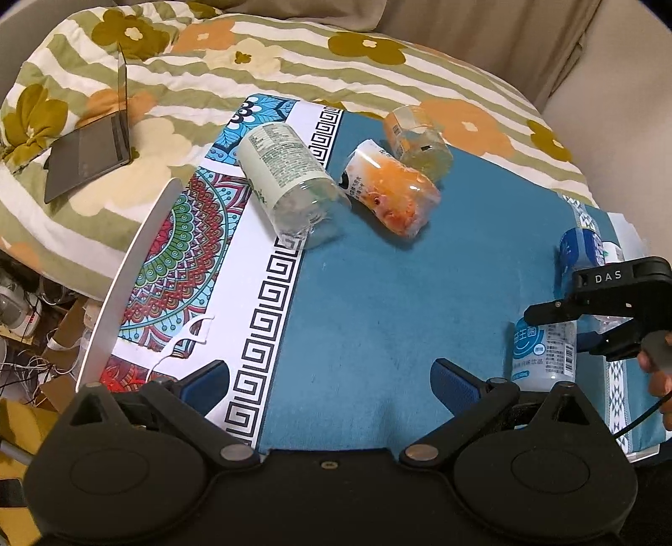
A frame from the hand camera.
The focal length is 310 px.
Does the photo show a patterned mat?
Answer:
yep
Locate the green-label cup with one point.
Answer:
(290, 177)
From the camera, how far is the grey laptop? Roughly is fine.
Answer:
around 0.49 metres
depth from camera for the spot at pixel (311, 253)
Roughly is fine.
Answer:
around 0.27 metres
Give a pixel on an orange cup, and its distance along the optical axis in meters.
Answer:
(391, 189), 0.25 metres
